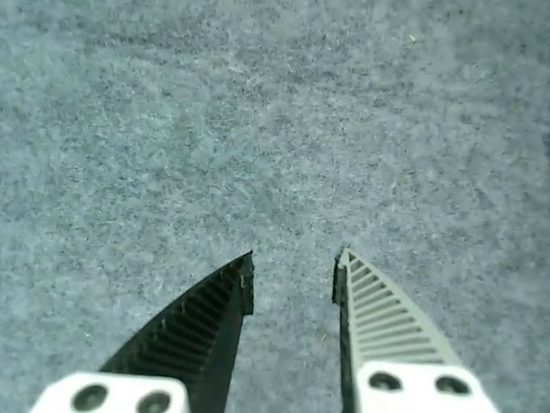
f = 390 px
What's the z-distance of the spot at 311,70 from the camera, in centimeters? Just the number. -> 14
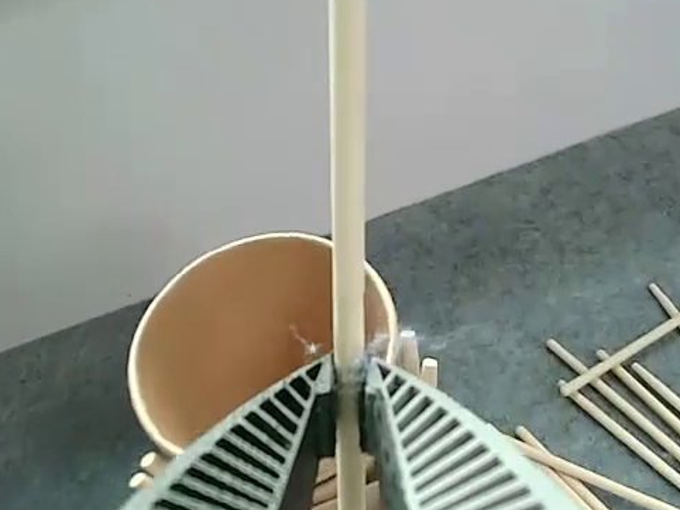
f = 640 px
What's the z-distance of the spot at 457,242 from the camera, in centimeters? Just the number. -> 41
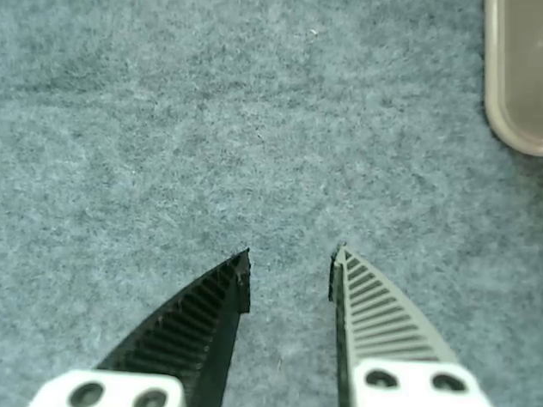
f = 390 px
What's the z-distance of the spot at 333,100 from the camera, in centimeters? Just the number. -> 13
